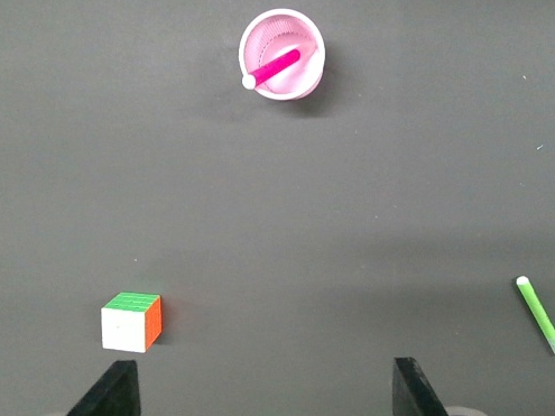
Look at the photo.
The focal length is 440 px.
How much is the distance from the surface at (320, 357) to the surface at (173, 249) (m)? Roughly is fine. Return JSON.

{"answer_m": 0.26}

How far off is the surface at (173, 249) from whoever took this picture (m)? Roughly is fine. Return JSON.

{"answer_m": 0.62}

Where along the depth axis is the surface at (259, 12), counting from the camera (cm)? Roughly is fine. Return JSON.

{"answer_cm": 55}

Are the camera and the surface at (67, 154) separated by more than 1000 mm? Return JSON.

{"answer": false}

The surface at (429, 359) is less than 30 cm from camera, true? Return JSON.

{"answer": false}

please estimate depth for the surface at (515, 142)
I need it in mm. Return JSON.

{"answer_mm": 533}

